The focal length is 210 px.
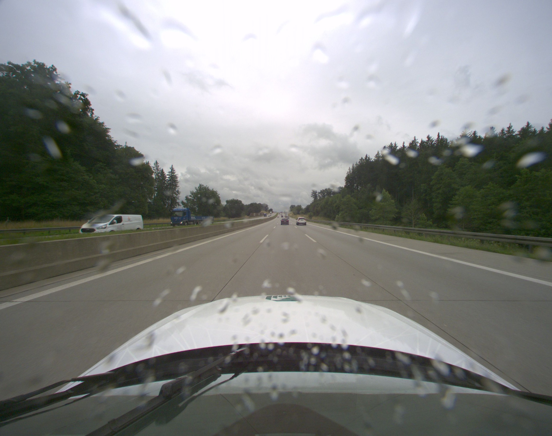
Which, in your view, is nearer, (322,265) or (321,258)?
(322,265)

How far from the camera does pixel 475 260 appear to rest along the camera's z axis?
7.00m

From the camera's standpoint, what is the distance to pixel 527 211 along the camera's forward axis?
97.2 feet

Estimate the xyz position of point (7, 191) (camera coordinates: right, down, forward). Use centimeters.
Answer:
(-4294, -391, 3257)

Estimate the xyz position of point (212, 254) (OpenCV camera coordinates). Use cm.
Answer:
(-291, 160, 891)

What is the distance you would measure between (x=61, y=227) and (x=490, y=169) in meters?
84.2

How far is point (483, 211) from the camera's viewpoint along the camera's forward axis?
37.5 m

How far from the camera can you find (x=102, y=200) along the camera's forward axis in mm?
41504

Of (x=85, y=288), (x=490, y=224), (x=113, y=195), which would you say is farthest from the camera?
(x=113, y=195)

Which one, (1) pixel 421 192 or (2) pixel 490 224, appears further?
(1) pixel 421 192

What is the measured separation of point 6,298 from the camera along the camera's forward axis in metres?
3.99

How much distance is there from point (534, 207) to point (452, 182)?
100ft

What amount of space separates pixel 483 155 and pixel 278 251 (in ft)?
275

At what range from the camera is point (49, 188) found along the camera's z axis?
39951 millimetres

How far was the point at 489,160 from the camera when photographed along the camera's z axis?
5710 cm

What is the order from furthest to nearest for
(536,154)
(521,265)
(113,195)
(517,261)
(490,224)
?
1. (536,154)
2. (113,195)
3. (490,224)
4. (517,261)
5. (521,265)

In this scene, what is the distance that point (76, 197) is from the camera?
119ft

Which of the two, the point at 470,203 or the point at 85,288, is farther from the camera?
the point at 470,203

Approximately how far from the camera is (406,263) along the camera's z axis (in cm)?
668

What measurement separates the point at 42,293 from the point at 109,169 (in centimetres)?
6062

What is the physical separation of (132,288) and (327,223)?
131ft

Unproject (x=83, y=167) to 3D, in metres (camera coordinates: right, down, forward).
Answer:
(-37.88, -9.42, 39.77)

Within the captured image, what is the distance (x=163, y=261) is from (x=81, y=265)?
7.39 ft
